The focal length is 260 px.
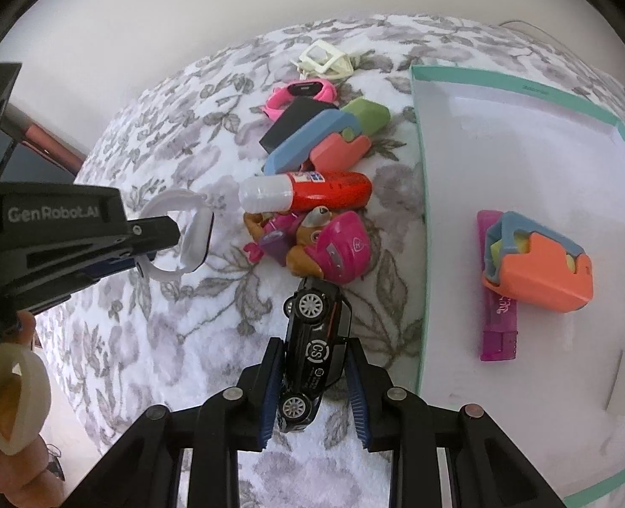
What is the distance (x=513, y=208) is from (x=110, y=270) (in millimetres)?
240

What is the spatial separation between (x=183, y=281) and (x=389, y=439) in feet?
0.596

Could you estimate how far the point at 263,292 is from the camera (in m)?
0.161

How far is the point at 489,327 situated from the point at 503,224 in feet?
0.162

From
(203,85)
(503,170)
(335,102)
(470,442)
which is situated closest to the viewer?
(470,442)

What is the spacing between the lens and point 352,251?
12.1 cm

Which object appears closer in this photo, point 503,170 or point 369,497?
point 369,497

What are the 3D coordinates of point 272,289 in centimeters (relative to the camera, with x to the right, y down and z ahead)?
(-2.5, 2.2, 16.0)

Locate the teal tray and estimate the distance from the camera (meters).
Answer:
(454, 183), 0.141 meters

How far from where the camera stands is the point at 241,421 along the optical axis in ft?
0.214

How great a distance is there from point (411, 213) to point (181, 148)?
0.864 feet

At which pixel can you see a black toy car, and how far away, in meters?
(313, 351), 0.101 meters

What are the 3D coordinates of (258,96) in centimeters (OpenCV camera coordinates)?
(-5.9, -17.7, 24.7)

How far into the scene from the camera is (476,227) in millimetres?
128

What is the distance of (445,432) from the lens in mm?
58

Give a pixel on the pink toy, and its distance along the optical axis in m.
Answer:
(341, 248), 0.119 m

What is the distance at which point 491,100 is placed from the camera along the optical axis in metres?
0.150

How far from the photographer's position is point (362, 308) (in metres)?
0.138

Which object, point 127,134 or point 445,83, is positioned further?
point 127,134

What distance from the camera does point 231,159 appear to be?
0.219 m
